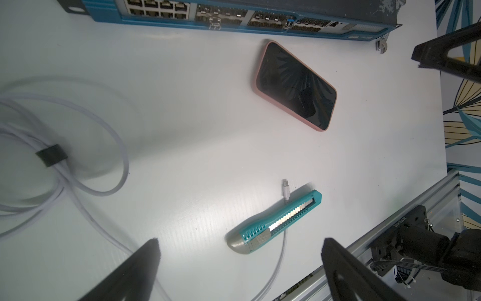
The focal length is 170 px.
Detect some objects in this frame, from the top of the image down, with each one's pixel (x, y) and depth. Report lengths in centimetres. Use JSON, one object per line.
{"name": "blue network switch", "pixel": [364, 20], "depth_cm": 25.6}
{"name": "smartphone with pink case", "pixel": [280, 78], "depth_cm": 24.1}
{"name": "white cable", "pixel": [286, 196], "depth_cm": 25.8}
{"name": "teal utility knife", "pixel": [251, 237], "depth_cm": 22.7}

